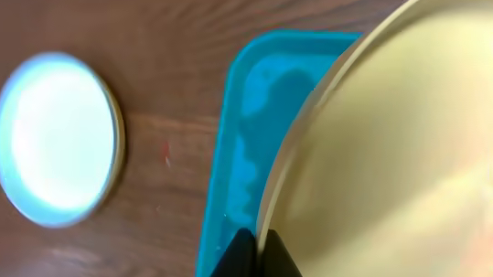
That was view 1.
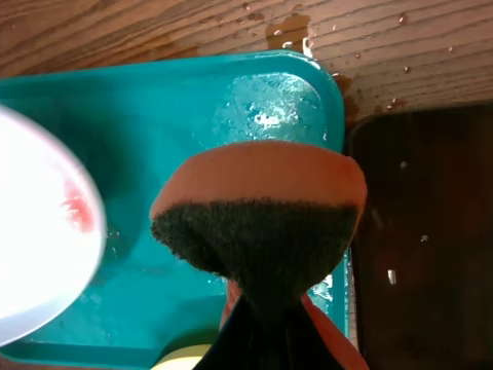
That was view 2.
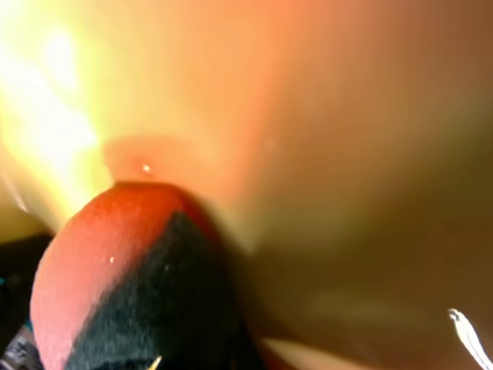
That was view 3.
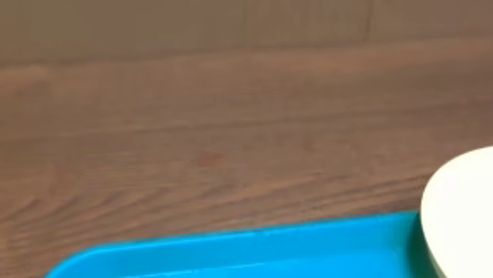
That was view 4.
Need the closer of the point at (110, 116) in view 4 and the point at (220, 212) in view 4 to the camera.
The point at (220, 212) in view 4
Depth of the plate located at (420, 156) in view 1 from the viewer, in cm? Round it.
11 cm
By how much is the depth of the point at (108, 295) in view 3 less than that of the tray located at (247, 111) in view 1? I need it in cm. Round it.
20 cm
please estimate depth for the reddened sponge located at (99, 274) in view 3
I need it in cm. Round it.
8 cm
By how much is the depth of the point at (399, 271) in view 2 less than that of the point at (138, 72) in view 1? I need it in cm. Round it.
6 cm
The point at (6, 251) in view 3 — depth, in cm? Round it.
11 cm
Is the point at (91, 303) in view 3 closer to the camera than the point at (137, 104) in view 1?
Yes
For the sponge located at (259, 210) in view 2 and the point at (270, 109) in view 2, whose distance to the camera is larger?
The point at (270, 109) in view 2
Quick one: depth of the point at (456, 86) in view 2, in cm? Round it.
23 cm
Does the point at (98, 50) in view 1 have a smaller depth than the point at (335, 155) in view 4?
Yes
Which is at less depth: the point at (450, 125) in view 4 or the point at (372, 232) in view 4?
The point at (372, 232) in view 4
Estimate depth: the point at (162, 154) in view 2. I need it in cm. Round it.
29 cm
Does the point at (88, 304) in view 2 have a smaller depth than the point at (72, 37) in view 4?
Yes
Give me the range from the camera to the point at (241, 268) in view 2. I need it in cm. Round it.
8 cm
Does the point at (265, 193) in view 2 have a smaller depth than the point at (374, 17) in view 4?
Yes
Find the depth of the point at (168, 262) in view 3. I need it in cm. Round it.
8 cm
